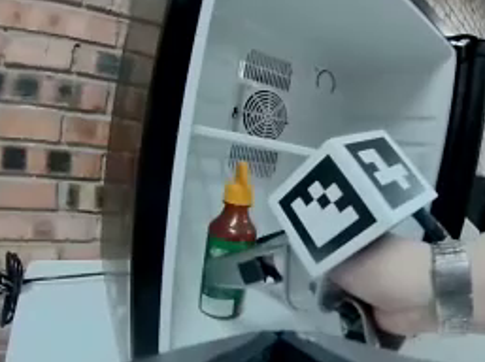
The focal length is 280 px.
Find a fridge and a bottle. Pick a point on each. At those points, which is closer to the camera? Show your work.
Fridge: pixel (297, 40), depth ≈ 42.7 cm
Bottle: pixel (231, 230), depth ≈ 30.0 cm
Comparison: 30.0 < 42.7
Answer: bottle
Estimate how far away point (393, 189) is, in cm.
17.0
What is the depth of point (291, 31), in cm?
40.0
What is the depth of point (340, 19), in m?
0.343
